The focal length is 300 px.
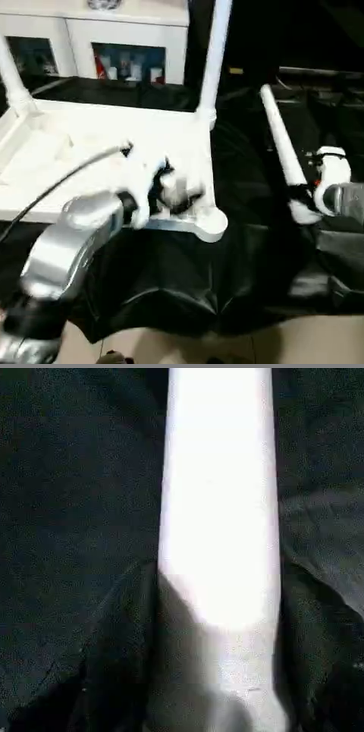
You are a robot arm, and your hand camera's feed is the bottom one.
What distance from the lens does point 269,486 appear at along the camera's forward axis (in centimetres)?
9.7

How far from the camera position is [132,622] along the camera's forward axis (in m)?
0.07

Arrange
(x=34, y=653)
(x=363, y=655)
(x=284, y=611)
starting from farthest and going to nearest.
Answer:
(x=34, y=653), (x=284, y=611), (x=363, y=655)

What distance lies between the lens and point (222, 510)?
91 millimetres

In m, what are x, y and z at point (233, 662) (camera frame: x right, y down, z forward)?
(0.014, 0.029, 0.077)

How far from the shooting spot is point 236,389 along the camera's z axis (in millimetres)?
105

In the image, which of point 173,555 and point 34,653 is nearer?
point 173,555

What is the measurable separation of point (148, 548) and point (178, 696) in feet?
0.38

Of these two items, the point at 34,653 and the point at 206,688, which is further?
the point at 34,653

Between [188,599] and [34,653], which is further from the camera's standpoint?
[34,653]

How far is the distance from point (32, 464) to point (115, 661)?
7.69 inches

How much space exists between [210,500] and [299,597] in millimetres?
39

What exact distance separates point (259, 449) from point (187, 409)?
0.03 metres

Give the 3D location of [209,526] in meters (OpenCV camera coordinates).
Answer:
(0.008, -0.007, 0.090)

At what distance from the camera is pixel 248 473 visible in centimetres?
9.5

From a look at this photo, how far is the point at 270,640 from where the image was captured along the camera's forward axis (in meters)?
0.08

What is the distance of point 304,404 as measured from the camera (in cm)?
19.9

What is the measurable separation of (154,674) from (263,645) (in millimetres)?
31

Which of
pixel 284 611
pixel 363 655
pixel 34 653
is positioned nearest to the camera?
pixel 363 655

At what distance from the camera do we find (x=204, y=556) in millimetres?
87

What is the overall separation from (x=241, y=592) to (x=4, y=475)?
0.669ft

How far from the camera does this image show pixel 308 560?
0.541ft

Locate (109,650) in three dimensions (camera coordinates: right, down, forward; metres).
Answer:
(-0.016, 0.022, 0.066)
